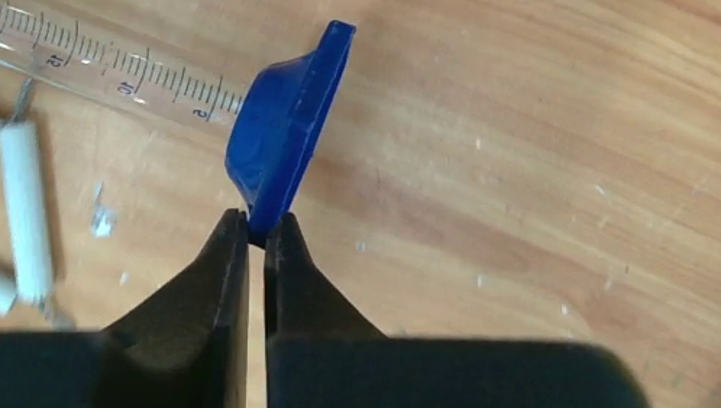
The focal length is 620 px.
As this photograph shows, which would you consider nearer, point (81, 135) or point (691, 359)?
point (81, 135)

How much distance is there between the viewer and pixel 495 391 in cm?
3.4

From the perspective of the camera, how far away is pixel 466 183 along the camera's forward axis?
0.636 ft

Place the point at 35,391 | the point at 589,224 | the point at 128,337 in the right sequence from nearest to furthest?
the point at 35,391 → the point at 128,337 → the point at 589,224

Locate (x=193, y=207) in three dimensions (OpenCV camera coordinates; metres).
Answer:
(-0.052, 0.001, 0.188)

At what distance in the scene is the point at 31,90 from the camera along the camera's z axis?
172 millimetres

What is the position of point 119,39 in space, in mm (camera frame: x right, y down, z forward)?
(-70, -47, 170)

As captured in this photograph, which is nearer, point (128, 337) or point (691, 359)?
point (128, 337)

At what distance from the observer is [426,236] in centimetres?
19.8

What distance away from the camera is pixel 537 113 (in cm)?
18.9

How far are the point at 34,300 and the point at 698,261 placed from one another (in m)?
0.207

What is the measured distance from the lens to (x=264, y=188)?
12.6 centimetres

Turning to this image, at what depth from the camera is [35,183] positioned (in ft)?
0.572

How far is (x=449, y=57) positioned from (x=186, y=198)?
89mm

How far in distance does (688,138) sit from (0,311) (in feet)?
0.707

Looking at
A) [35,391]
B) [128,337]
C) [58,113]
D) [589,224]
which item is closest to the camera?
[35,391]

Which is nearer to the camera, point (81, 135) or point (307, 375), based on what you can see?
point (307, 375)

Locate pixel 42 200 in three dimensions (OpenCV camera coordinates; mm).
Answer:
(-96, -1, 178)

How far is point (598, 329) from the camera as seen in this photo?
0.703 ft

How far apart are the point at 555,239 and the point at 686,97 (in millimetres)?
56

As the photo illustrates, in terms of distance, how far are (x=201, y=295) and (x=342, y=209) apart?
10.4 cm

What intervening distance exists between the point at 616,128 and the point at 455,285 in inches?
2.67

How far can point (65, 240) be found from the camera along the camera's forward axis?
0.188m
